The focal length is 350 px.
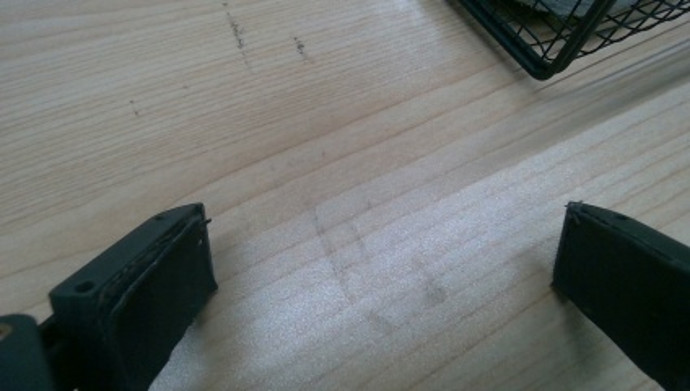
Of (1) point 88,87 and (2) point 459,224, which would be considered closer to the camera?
(2) point 459,224

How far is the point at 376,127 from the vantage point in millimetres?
120

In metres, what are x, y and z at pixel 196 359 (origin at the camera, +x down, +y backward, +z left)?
(0.041, -0.089, 0.038)

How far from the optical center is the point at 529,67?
0.120m

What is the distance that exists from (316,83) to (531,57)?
0.246 feet

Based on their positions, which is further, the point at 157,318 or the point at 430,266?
the point at 430,266

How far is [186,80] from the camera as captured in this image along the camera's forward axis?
0.427ft

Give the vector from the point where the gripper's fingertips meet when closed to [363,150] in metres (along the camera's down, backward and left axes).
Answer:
(-0.022, -0.003, 0.004)

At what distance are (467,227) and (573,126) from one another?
5.6cm

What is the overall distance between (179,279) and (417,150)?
7.9 cm

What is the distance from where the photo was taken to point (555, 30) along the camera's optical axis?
0.137 metres

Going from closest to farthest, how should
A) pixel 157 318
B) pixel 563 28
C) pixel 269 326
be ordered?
pixel 157 318, pixel 269 326, pixel 563 28

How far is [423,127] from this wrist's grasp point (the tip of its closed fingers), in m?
0.036

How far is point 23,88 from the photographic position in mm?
129

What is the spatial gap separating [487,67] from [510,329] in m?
0.093

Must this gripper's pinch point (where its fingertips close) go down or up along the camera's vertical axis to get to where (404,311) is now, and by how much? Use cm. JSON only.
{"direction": "down", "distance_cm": 2.3}

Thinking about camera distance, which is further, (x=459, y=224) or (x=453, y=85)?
(x=453, y=85)

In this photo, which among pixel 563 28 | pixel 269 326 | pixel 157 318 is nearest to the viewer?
pixel 157 318

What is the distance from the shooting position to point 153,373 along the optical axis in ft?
0.218

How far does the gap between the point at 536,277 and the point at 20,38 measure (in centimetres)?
20.6

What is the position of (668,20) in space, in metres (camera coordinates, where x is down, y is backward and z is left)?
(-0.068, -0.137, -0.125)

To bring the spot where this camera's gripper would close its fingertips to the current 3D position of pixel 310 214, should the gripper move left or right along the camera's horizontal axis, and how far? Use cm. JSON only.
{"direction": "left", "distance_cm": 2.0}

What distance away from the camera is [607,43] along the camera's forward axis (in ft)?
0.422

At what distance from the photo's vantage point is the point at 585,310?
81 millimetres

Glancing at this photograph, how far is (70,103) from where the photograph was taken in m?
0.126

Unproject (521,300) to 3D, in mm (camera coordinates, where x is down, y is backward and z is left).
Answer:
(28, -95, -47)

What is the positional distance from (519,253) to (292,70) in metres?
0.099
